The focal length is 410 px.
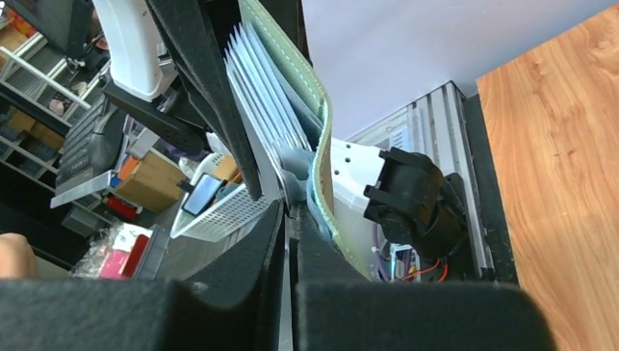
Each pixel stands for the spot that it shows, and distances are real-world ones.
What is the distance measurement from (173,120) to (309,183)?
0.35 metres

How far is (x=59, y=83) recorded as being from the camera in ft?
12.56

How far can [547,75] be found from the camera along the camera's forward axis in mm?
558

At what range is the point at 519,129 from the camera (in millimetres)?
542

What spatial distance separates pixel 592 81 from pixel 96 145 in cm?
64.4

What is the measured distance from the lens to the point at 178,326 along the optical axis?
0.04m

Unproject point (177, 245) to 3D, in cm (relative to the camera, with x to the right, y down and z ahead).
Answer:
(-109.4, 57.6, 345.2)

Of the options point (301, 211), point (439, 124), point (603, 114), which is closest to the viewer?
point (301, 211)

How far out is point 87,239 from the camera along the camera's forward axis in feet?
14.16

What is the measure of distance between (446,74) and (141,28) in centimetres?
51.7

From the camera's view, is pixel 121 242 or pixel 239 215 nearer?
pixel 239 215

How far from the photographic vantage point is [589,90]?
1.631 ft

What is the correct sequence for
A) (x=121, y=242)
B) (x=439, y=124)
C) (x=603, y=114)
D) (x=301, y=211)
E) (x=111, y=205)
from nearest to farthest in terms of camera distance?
(x=301, y=211) → (x=603, y=114) → (x=439, y=124) → (x=121, y=242) → (x=111, y=205)

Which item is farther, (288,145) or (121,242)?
(121,242)

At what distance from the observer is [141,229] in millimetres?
3631

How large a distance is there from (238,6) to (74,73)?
4.68 meters

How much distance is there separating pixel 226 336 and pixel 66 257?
4.55 meters

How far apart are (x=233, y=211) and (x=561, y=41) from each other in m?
0.66

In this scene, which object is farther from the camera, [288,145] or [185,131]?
[185,131]

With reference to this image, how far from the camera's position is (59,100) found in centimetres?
395.4

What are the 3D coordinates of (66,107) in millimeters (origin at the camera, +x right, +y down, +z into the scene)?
(-2382, -667, 3998)

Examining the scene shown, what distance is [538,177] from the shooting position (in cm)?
48.2

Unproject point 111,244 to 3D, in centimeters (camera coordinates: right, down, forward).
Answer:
(-166.2, 57.4, 347.5)
